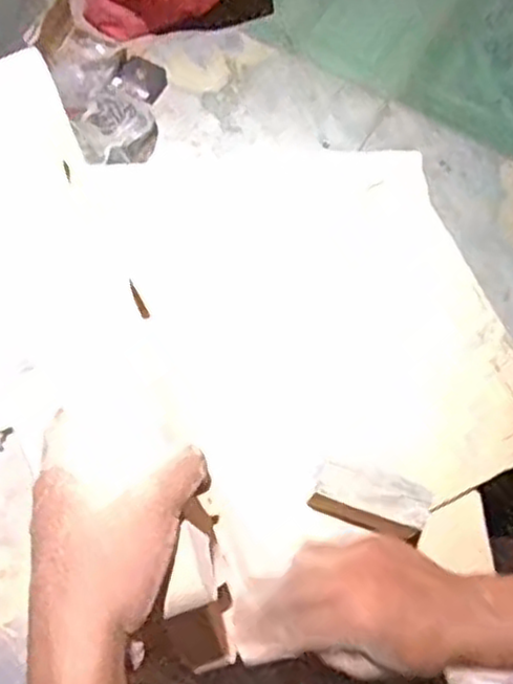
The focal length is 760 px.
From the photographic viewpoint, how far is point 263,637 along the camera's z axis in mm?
444

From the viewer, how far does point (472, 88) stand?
133.6 centimetres

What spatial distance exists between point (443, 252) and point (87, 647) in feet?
1.673

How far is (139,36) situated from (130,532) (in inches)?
46.26

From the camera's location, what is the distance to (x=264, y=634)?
444 millimetres

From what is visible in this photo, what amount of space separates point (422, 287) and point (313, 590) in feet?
1.086

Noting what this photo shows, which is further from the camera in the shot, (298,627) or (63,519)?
(298,627)

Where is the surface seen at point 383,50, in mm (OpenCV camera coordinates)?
(209, -479, 1344)

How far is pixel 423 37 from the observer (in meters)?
1.352

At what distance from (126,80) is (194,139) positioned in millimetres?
135

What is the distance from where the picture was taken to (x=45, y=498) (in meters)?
0.348

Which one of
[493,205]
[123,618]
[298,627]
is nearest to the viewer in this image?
[123,618]

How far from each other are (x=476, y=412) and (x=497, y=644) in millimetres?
261

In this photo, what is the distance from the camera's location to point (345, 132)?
4.169 feet

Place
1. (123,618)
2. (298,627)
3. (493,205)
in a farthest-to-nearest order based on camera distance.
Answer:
(493,205) → (298,627) → (123,618)

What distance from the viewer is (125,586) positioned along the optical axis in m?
0.306

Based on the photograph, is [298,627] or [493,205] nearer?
[298,627]

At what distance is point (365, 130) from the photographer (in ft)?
4.190

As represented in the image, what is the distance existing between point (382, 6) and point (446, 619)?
1180 millimetres

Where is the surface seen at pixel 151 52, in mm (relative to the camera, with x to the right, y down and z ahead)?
(-175, -470, 1309)

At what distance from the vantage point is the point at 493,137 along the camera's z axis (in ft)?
4.299

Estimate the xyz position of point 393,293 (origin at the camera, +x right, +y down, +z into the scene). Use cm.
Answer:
(12.0, -4.0, 68.2)
